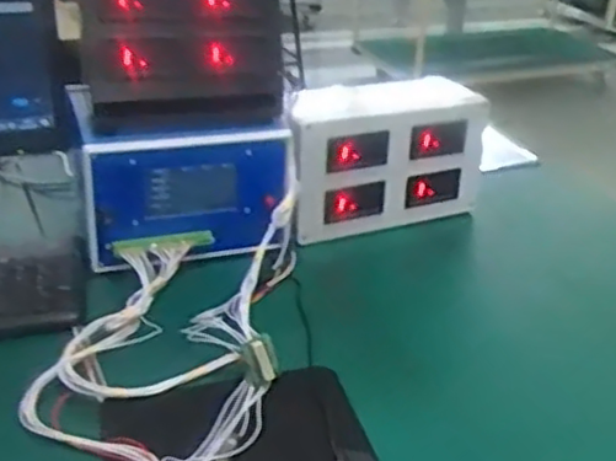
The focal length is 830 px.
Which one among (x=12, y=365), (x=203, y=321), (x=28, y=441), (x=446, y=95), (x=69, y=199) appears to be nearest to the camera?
(x=28, y=441)

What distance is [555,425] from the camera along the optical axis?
75.1 cm

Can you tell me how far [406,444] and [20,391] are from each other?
1.092 feet

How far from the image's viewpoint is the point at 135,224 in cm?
85.6

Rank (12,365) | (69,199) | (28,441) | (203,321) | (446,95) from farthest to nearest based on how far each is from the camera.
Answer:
(69,199) > (446,95) > (203,321) > (12,365) > (28,441)

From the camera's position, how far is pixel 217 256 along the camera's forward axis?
89.1 centimetres

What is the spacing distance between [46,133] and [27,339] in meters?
0.277

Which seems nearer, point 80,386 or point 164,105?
point 80,386

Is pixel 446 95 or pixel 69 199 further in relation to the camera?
pixel 69 199

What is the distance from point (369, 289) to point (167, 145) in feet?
0.837

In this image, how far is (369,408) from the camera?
775 mm

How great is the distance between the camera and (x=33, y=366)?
726 mm

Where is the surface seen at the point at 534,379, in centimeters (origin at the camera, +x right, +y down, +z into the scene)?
(22.0, 14.5, 79.6)

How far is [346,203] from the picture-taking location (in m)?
0.940

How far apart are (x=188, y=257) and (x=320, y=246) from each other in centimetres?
14.6

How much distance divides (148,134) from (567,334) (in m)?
0.480

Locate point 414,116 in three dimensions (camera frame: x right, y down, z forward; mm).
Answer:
(121, -129, 930)

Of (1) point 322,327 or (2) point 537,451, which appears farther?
(1) point 322,327

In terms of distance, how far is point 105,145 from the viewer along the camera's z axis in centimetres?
83.0

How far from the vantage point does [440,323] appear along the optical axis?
858mm

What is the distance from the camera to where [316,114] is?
88.4cm

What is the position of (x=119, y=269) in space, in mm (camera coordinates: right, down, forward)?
(-193, 40, 878)

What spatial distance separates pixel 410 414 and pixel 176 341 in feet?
0.747
